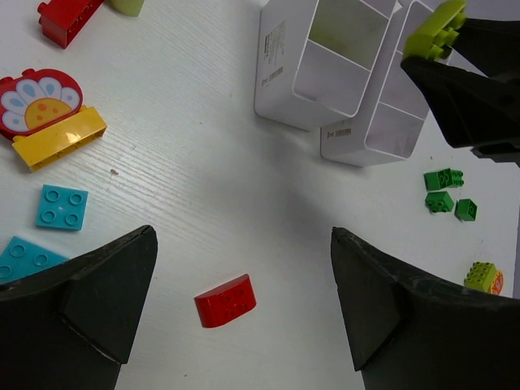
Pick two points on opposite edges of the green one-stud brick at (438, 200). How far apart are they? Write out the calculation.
Actual span ~ 3.3 cm
Opposite edges: (438, 191), (440, 211)
Span in pixels = sqrt((440 - 438)**2 + (211 - 191)**2) = 20 px
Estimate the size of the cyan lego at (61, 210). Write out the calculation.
Actual span ~ 3.2 cm
Opposite edges: (58, 228), (65, 188)
Span in pixels = sqrt((65 - 58)**2 + (228 - 188)**2) = 41 px
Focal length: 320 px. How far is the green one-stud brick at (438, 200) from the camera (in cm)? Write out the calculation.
Distance = focal length * actual span / span in pixels = 320 * 3.3 / 20 = 52.8 cm
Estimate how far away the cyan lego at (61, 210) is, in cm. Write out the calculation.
Distance = focal length * actual span / span in pixels = 320 * 3.2 / 41 = 25.0 cm
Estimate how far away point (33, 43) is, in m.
0.26
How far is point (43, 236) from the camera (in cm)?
25.4
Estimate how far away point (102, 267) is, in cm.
9.7
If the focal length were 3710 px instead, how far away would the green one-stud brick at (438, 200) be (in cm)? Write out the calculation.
Distance = focal length * actual span / span in pixels = 3710 * 3.3 / 20 = 612.1 cm
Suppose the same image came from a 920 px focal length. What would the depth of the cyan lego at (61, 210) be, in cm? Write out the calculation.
Distance = focal length * actual span / span in pixels = 920 * 3.2 / 41 = 71.8 cm
